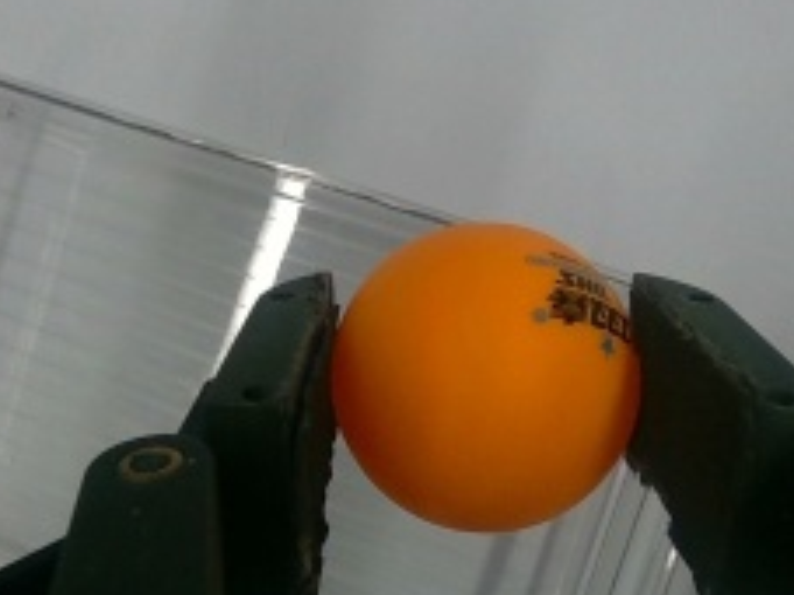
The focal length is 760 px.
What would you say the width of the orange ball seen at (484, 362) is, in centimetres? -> Looks like 3.4 centimetres.
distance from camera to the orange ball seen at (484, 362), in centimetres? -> Somewhere near 7.6 centimetres.
